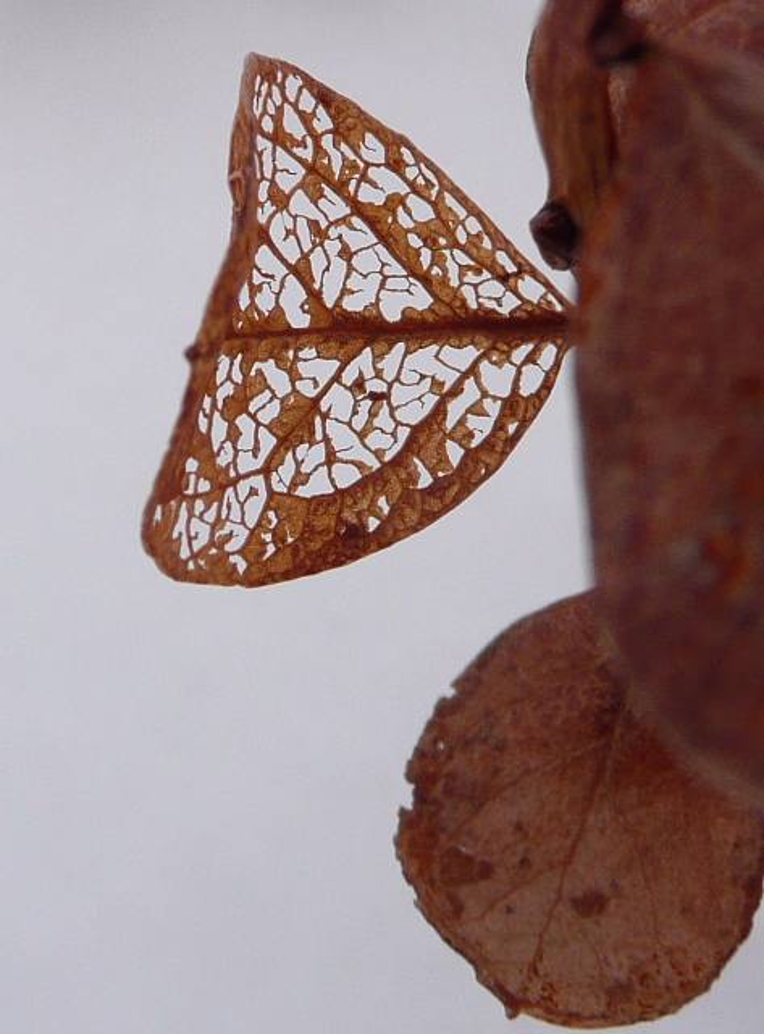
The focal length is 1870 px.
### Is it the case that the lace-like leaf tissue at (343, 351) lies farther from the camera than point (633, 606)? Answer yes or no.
yes

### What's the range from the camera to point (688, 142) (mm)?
roughly 56 mm

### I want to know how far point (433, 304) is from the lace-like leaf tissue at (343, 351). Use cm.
roughly 0.5 cm

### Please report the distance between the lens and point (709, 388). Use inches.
roughly 2.2 in

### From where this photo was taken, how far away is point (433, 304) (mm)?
roughly 87 mm

